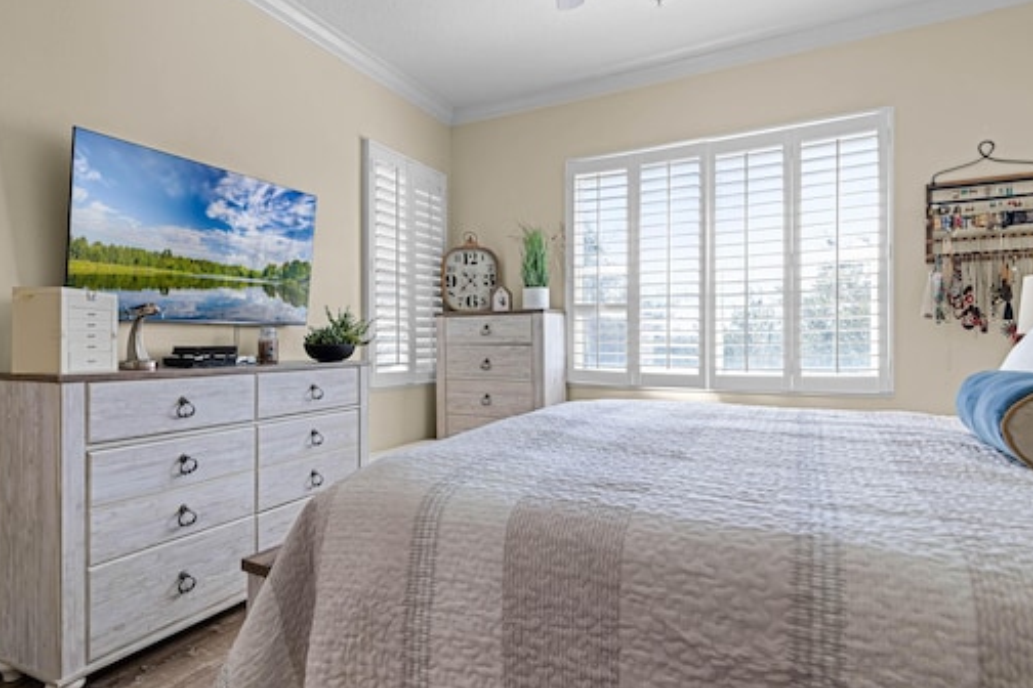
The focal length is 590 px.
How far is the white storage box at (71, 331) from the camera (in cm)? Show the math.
Edge pixels: (11, 329), (118, 329)
True span ≈ 32.6 cm
Apparent span = 118 − 11 = 107 px
Depth = focal length × true span ÷ apparent span = 590 × 32.6 ÷ 107 = 179.8 cm
